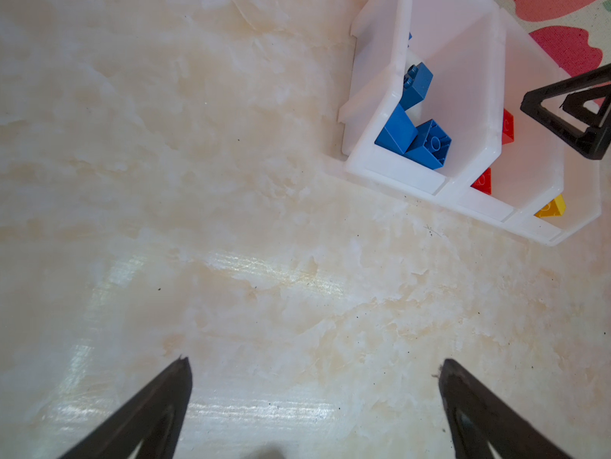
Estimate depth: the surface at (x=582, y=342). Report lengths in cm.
It's about 44 cm away.
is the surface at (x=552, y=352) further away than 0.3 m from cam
yes
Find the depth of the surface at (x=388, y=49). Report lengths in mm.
The surface at (x=388, y=49) sits about 191 mm away.
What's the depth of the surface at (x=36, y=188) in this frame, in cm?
Depth: 16 cm.
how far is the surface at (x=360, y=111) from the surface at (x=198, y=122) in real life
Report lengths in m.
I'd say 0.13 m.
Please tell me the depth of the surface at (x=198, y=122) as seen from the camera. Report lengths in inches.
Close to 8 in.
